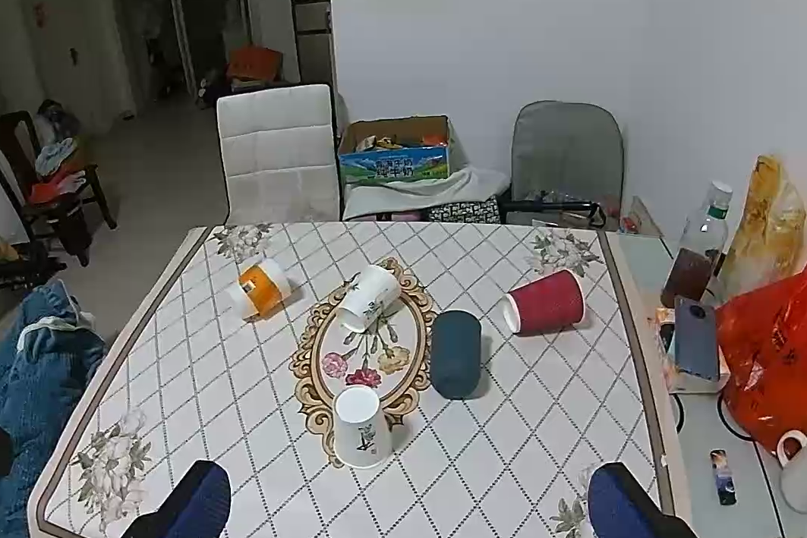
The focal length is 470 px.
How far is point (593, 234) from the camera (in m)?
0.915
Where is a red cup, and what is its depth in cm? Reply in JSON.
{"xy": [546, 303], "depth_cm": 69.2}
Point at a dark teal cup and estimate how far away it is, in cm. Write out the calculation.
Pixel: (457, 352)
Edge pixels: (431, 353), (480, 355)
Size in the image = √((480 - 431)² + (355 - 353)²) = 49 px
Physical size ≈ 6.8 cm
Depth = focal length × physical size / size in the image = 470 × 6.8 / 49 = 65.2 cm
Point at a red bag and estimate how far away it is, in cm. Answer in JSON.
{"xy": [787, 344], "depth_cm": 48.4}
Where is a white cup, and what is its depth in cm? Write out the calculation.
Pixel: (360, 427)
Edge pixels: (334, 427), (389, 427)
Size in the image = 389 - 334 = 55 px
Physical size ≈ 6.4 cm
Depth = focal length × physical size / size in the image = 470 × 6.4 / 55 = 54.7 cm
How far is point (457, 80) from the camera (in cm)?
119.4
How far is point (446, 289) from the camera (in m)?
0.783
